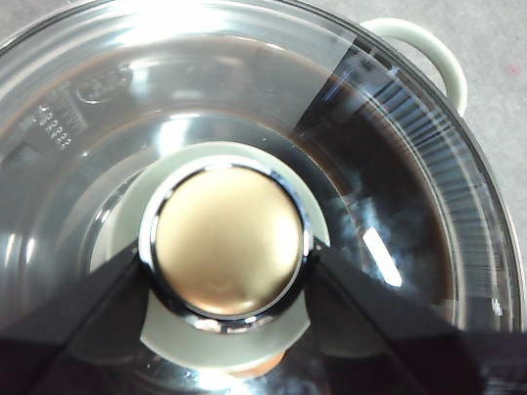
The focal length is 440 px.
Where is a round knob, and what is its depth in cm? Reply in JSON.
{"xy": [230, 230], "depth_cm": 11.1}
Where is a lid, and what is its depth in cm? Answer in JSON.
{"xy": [43, 160], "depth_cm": 18.3}
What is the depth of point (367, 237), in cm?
19.8
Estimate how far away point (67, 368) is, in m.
0.077
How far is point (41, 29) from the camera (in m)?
0.172
